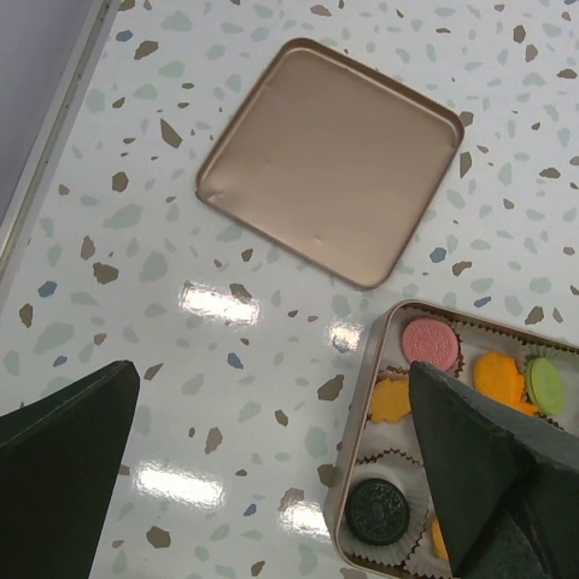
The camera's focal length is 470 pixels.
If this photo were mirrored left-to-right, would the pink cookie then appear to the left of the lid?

yes

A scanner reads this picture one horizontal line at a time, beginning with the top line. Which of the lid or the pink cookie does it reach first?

the lid

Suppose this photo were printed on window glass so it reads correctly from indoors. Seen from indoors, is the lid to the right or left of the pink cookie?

left

